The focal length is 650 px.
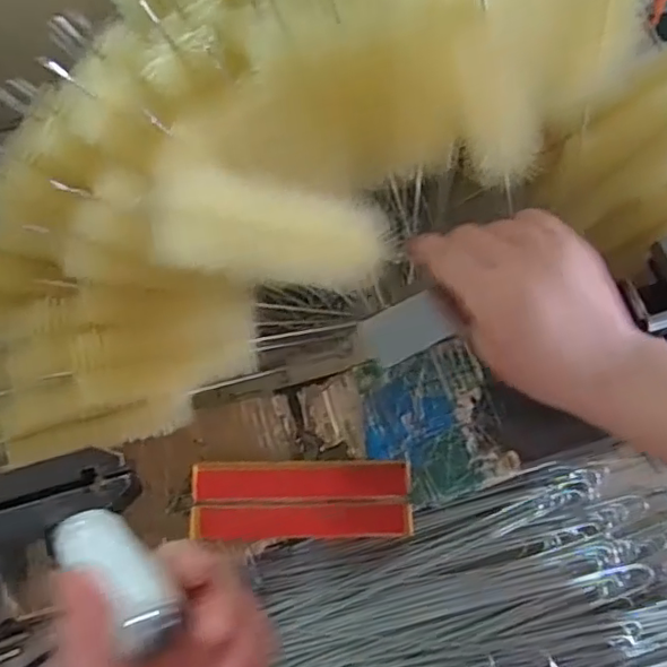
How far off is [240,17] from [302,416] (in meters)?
0.250

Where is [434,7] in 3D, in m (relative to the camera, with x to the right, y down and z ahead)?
(0.047, -0.151, 0.302)

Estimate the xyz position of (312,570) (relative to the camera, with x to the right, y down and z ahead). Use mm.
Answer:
(-14, 161, 442)

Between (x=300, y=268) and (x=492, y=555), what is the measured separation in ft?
0.873

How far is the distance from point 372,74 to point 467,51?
0.168ft

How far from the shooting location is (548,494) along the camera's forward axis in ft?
1.530

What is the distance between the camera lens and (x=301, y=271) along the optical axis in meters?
0.308

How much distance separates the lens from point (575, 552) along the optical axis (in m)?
0.457

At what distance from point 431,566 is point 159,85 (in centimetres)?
34.6

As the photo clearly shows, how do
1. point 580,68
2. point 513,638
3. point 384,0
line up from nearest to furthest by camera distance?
point 384,0, point 580,68, point 513,638

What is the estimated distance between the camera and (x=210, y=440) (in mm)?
438

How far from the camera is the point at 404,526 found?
416 mm

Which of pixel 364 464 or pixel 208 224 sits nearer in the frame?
pixel 208 224

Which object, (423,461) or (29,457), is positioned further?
(423,461)

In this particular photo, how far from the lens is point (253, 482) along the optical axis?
0.423 m

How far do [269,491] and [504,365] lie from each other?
17.7 centimetres

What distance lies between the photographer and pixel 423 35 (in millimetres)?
312

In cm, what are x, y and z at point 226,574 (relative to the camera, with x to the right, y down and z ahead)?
(-4.5, 10.2, 27.4)

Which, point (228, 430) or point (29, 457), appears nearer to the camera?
point (29, 457)

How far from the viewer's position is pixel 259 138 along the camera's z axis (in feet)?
1.197

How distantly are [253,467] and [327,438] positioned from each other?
0.176 ft

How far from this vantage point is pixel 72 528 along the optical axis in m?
0.300

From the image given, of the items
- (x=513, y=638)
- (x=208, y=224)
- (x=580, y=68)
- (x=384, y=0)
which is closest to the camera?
(x=208, y=224)
